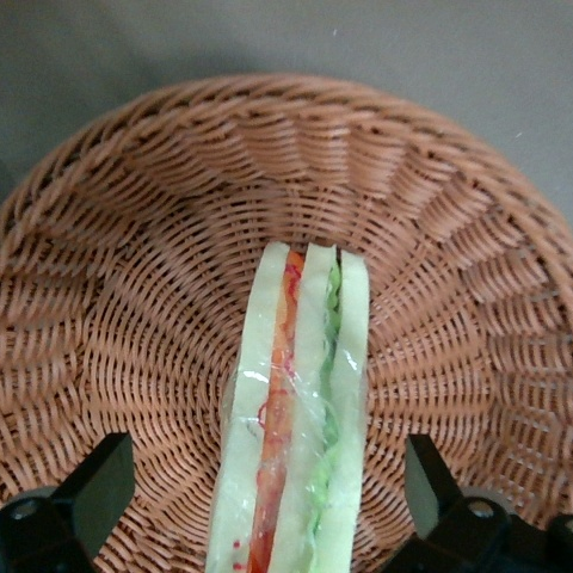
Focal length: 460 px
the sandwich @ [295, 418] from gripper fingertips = 1.1 cm
